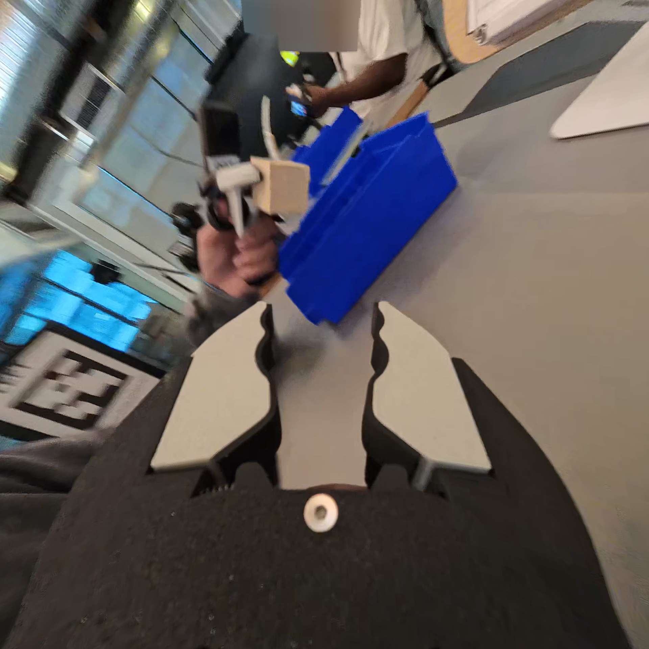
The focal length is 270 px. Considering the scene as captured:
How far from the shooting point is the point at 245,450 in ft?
0.217

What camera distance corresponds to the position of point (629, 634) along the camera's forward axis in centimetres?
11.1

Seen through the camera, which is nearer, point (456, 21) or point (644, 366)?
point (644, 366)

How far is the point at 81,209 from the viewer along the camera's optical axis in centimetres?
428.0

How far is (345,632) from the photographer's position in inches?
1.46

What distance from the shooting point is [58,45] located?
2301 mm

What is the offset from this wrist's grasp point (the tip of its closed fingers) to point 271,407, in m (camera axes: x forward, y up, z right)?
(-0.070, -0.032, -0.014)

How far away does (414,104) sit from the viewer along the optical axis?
74.8 centimetres

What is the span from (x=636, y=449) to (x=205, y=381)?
20.3 centimetres

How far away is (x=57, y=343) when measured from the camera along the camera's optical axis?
2.085 feet

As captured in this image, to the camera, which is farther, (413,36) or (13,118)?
(13,118)

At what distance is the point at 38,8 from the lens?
2041 millimetres

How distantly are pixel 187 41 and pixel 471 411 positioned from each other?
5.754 meters

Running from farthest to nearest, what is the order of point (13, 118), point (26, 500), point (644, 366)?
point (13, 118) → point (26, 500) → point (644, 366)

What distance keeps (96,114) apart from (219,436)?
4933mm

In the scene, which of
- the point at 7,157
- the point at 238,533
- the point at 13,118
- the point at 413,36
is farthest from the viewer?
the point at 7,157

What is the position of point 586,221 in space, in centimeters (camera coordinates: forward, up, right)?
(21.7, 8.2, 20.9)

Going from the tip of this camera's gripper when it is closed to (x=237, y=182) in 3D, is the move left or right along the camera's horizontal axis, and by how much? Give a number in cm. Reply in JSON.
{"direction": "left", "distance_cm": 7.7}

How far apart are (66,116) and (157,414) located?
4987 millimetres

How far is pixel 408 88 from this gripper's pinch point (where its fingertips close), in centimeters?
96.9

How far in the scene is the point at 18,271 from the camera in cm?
384.0

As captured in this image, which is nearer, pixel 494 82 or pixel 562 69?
pixel 562 69

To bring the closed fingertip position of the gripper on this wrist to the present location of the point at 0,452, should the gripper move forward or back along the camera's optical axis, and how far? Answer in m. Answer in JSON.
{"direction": "forward", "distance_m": 0.199}

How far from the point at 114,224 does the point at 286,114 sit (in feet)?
11.187

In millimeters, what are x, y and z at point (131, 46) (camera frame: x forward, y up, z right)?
(3194, 3261, -2262)

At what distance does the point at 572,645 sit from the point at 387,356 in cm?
6.6

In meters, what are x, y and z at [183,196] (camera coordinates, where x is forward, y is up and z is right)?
(4.610, 2.161, -2.390)
